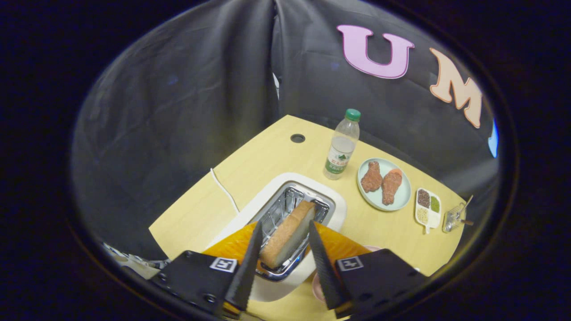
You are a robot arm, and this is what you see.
How far does the plate at 403,195 sit from the toaster at 332,207 (m)? Format: JSON
Answer:
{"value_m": 0.34}
distance from camera to the toaster at 332,207 (m)? Format: JSON
Answer:
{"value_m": 0.18}
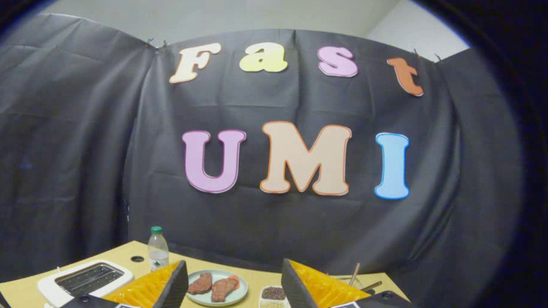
How far does pixel 144,253 sit from the pale green plate at 239,293 (m)? Format: JSON
Answer:
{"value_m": 0.43}
distance from camera to the pale green plate at 239,293 (m)? Format: JSON
Answer:
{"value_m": 0.42}
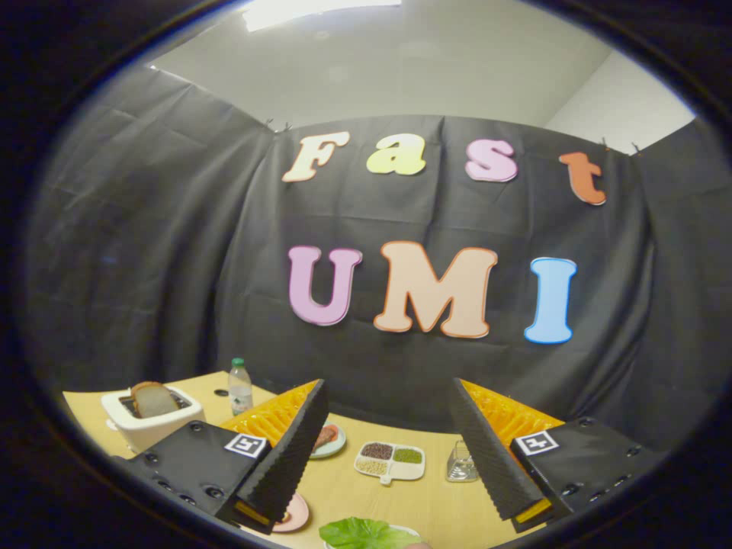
How far does the small plastic bottle at 239,386 sit from pixel 299,368 (m)? Format: JSON
Answer:
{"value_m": 0.34}
distance from camera to the small plastic bottle at 239,386 (m)? Format: JSON
Answer:
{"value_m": 0.49}
